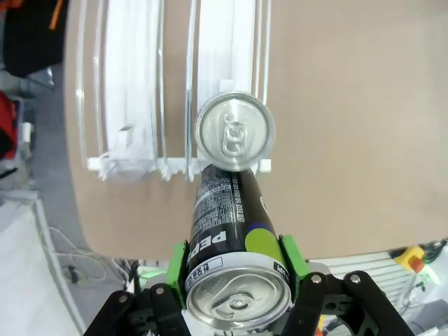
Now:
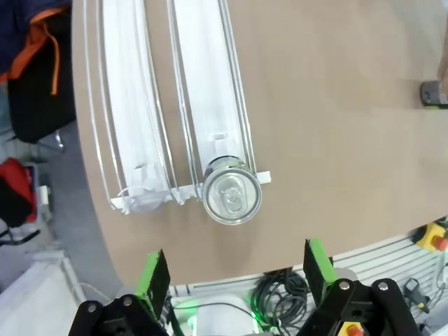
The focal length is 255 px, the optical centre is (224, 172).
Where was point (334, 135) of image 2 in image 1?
[349, 136]
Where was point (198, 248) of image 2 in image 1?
[176, 227]
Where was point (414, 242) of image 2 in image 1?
[391, 257]
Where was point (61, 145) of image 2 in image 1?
[52, 83]
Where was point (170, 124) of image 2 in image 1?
[171, 84]
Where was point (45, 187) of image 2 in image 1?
[28, 124]
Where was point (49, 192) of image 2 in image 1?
[32, 130]
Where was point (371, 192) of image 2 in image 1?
[370, 204]
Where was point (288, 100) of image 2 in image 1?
[309, 86]
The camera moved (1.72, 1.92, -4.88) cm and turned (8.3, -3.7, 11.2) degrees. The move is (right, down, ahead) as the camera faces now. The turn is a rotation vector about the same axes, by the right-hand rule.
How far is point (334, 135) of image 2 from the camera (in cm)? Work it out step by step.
In image 1: (349, 136)
Lens distortion: too large to triangulate
Depth by eye ≈ 37.7 cm
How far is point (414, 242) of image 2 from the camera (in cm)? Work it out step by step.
In image 1: (391, 257)
Lens distortion: too large to triangulate
Depth by eye ≈ 57.4 cm
